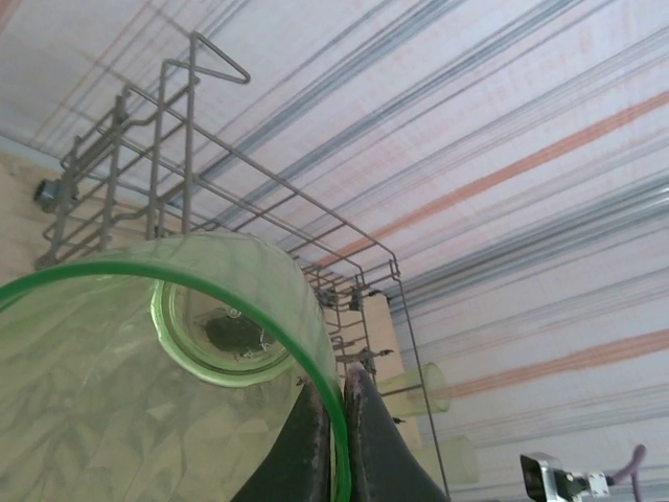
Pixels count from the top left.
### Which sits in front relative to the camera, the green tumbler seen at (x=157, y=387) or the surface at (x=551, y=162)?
The green tumbler seen at (x=157, y=387).

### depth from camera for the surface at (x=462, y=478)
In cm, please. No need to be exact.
Around 85 cm.

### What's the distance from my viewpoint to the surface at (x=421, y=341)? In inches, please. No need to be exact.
Around 39 in.

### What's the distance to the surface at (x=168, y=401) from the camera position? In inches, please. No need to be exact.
Around 5 in.

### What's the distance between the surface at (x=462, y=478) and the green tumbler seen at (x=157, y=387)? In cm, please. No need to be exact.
Around 90 cm.

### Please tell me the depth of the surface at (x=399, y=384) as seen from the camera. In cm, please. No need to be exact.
Around 69 cm.

